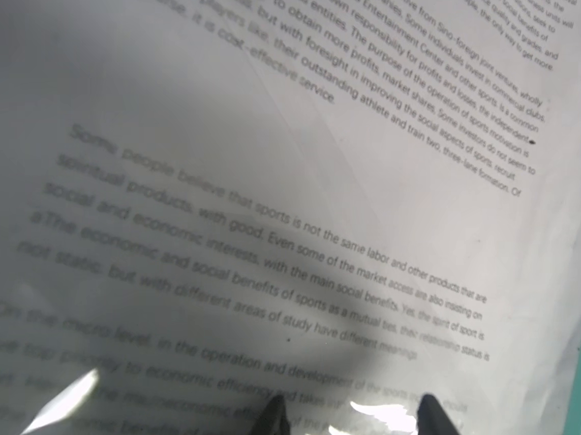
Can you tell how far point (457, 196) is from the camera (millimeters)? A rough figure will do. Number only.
118

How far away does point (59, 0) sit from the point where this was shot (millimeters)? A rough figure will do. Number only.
88

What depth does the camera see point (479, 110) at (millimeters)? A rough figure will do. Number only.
122

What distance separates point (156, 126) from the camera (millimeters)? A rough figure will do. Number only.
93

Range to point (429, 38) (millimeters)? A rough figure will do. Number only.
117

